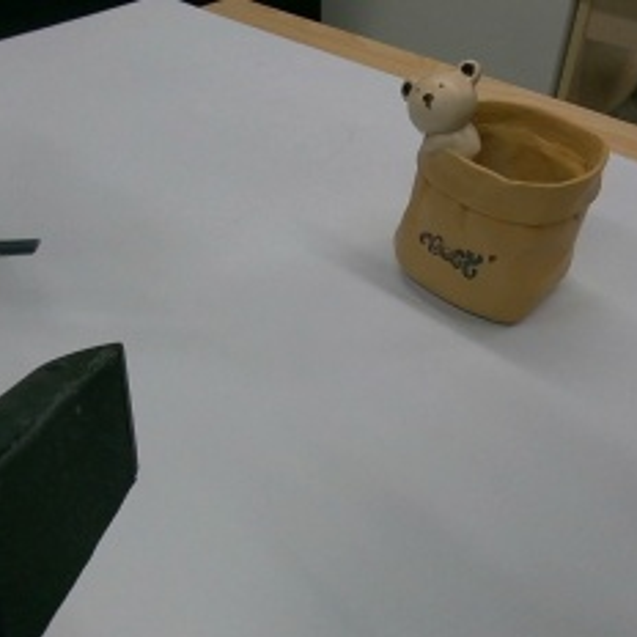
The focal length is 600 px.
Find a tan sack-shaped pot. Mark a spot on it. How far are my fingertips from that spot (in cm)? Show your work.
Where the fingertips would meet: pixel (397, 364), depth ~ 11.2 cm
Tan sack-shaped pot: pixel (498, 207), depth ~ 23.7 cm
Ahead = object depth - fingertip depth = 23.7 - 11.2 = 12.5 cm
Right of the fingertips ~ 5.0 cm
Down from the fingertips ~ -5.5 cm
Total distance = sqrt(ahead**2 + right**2 + down**2) = sqrt(12.5**2 + 5.0**2 + (-5.5)**2) = 14.5 cm
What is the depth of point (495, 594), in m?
0.191
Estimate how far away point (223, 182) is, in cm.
36.8
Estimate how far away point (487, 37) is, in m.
1.451
